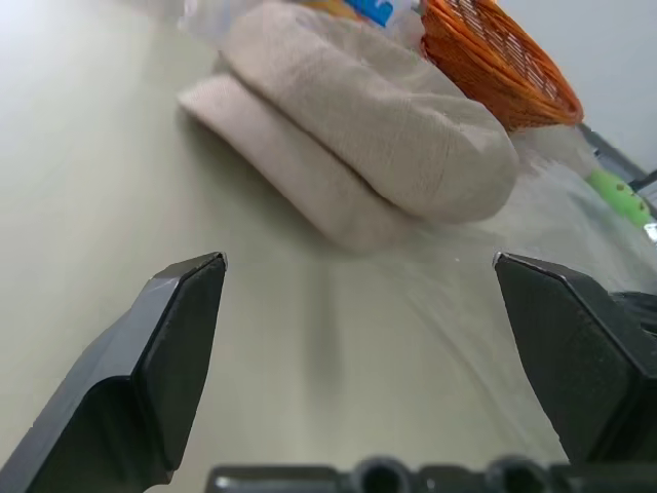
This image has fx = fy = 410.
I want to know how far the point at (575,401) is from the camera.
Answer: 71 mm
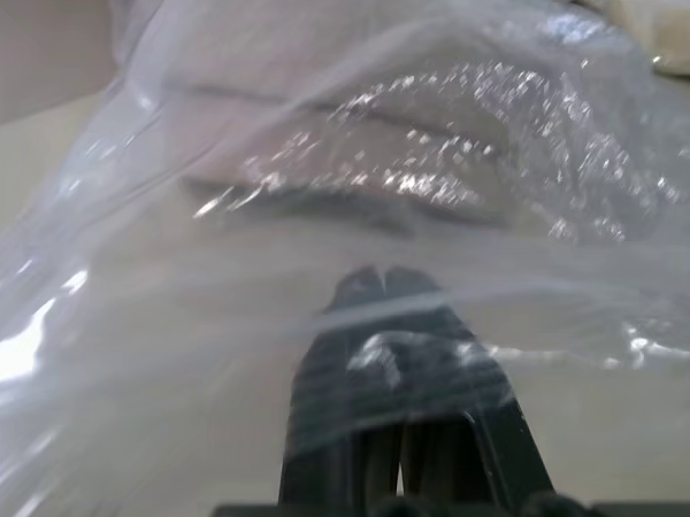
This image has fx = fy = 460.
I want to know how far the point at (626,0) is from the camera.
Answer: 319 mm
